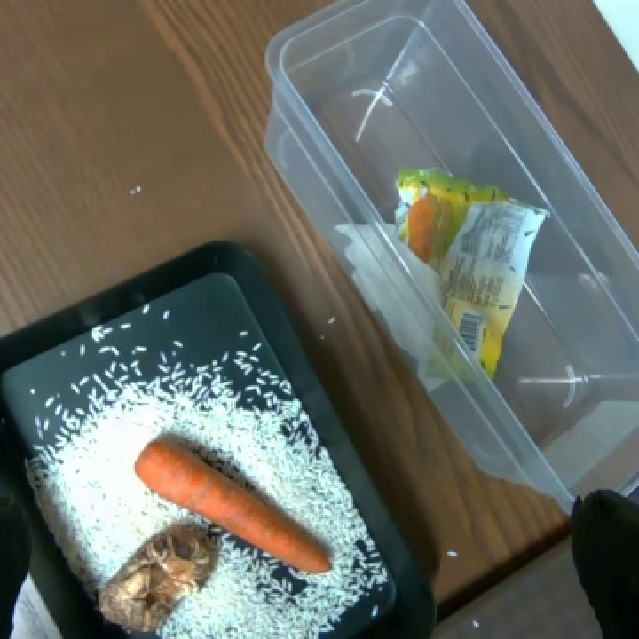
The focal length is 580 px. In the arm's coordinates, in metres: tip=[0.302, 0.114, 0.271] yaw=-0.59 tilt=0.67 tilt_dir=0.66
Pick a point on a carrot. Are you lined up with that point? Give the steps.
Carrot: pixel (174, 471)
Going straight down, the gripper lands at: (190, 446)
Offset right in the picture ≈ -0.010 m
Offset up in the picture ≈ -0.013 m
Picture right, in the arm's axes = (cos(yaw), sin(yaw)) = (cos(-0.59), sin(-0.59)) = (0.831, -0.556)
Picture up, in the arm's axes = (-sin(yaw), cos(yaw)) = (0.556, 0.831)
Move = offset right × picture right + offset up × picture up = -0.010 × (0.831, -0.556) + (-0.013) × (0.556, 0.831) = (-0.016, -0.005) m
Goal = tip + move = (0.302, 0.114) + (-0.016, -0.005) = (0.286, 0.109) m
Length of the move = √((-0.016)² + (-0.005)²) = 0.017 m
Lined up (within 0.02 m)? 0.017 < 0.02, so yes
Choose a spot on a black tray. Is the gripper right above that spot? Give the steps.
Black tray: pixel (20, 362)
Going straight down, the gripper lands at: (190, 446)
Offset right in the picture ≈ -0.104 m
Offset up in the picture ≈ 0.049 m
Picture right, in the arm's axes = (cos(yaw), sin(yaw)) = (cos(-0.59), sin(-0.59)) = (0.831, -0.556)
Picture up, in the arm's axes = (-sin(yaw), cos(yaw)) = (0.556, 0.831)
Move = offset right × picture right + offset up × picture up = -0.104 × (0.831, -0.556) + 0.049 × (0.556, 0.831) = (-0.059, 0.099) m
Goal = tip + move = (0.302, 0.114) + (-0.059, 0.099) = (0.243, 0.213) m
Length of the move = √((-0.059)² + 0.099²) = 0.115 m
Lined up (within 0.02 m)? 0.115 ≥ 0.02, so no
